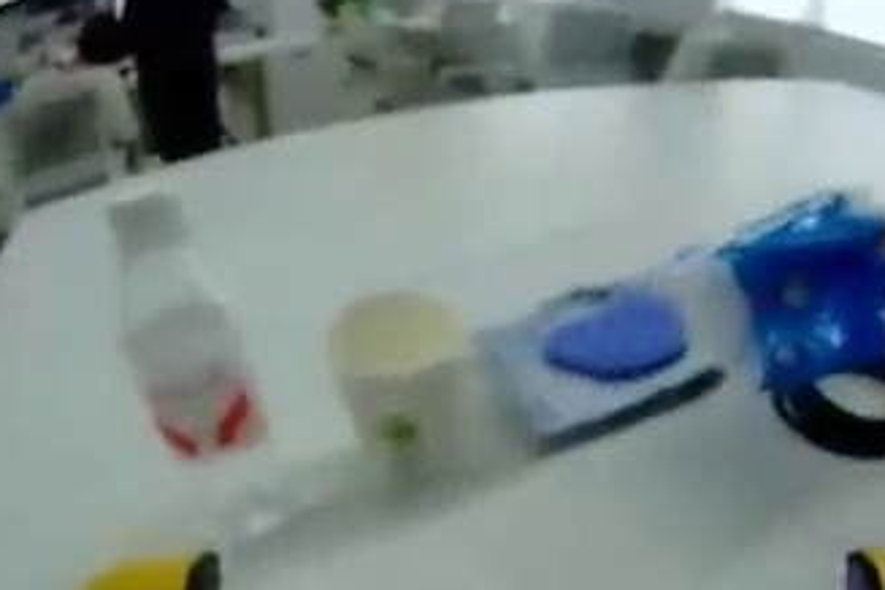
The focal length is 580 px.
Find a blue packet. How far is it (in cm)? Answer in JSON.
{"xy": [813, 290], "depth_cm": 25.5}
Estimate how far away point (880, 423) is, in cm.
30.1
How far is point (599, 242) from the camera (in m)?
0.53
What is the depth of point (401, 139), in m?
0.84
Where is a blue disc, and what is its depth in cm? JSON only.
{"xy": [602, 350], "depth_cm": 36.8}
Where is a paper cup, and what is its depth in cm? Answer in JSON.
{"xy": [404, 380], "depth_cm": 24.4}
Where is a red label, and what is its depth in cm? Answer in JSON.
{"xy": [234, 420], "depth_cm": 21.4}
